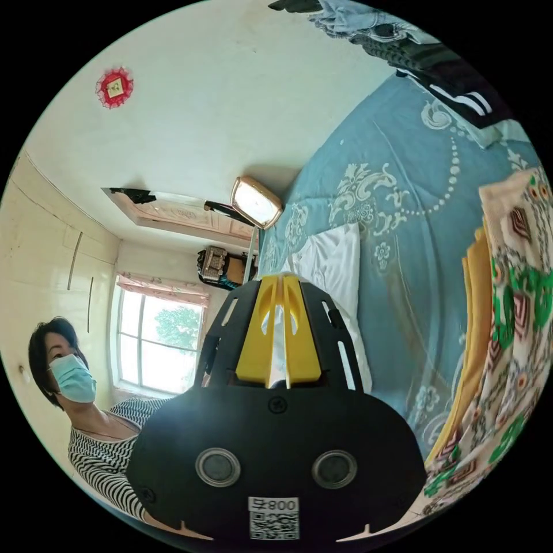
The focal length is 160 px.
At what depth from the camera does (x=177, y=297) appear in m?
3.819

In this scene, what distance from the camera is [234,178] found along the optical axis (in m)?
1.236

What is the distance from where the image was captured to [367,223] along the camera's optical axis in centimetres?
42.8

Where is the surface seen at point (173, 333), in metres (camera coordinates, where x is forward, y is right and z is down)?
(3.967, -3.067, 1.477)

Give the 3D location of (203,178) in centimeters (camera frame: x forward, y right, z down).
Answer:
(125.4, -71.9, -97.9)

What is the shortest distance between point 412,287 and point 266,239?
57.37 inches

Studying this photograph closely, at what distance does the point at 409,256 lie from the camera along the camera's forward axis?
28.7 centimetres

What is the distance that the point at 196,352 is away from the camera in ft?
13.099

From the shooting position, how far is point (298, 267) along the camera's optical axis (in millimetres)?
813

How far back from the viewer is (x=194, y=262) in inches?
157.79

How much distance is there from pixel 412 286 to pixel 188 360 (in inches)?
210.41

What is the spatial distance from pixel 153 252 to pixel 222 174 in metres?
3.803

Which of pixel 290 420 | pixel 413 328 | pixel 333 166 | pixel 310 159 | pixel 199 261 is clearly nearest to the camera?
pixel 290 420

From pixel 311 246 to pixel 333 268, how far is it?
0.226 meters

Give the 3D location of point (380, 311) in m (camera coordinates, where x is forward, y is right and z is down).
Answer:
(0.341, 0.245, 0.071)

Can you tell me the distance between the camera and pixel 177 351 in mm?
3969

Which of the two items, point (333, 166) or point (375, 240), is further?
point (333, 166)

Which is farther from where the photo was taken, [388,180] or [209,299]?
[209,299]

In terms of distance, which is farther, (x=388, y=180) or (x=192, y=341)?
(x=192, y=341)

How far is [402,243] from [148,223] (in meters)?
3.765

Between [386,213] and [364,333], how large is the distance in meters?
0.327

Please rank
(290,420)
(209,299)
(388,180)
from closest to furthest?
(290,420), (388,180), (209,299)

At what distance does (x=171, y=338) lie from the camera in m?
3.942
